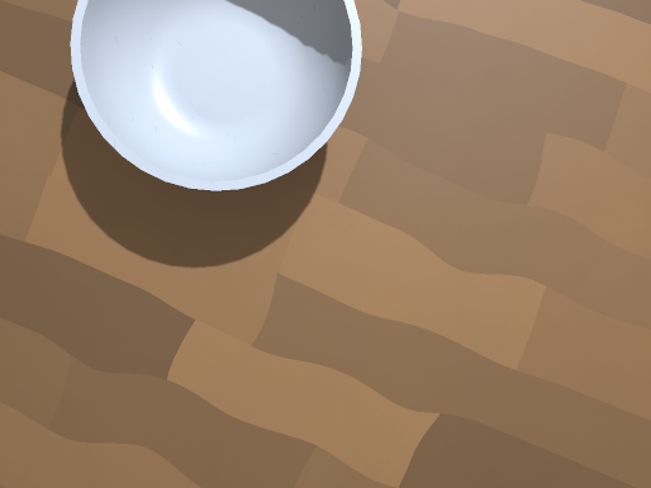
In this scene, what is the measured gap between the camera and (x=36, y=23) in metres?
0.233

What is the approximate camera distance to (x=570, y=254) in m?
0.239

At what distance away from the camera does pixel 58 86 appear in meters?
0.232

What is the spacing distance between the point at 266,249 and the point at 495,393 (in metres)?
0.098

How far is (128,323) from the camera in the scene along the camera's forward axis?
0.229 m

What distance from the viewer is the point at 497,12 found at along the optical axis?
243 mm

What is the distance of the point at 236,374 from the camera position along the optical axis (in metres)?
0.230

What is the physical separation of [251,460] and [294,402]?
0.084ft

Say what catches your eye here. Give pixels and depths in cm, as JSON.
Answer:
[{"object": "bowl", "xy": [215, 62], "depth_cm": 23.2}]

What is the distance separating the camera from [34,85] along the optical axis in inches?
9.12

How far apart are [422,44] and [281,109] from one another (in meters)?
0.057

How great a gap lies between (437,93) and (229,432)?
5.65 inches

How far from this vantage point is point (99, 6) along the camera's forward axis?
0.691ft

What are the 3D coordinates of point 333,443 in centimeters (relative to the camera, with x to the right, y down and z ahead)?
(0.3, 7.1, 23.1)

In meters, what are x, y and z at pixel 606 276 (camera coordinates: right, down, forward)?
(0.102, 0.012, 0.240)
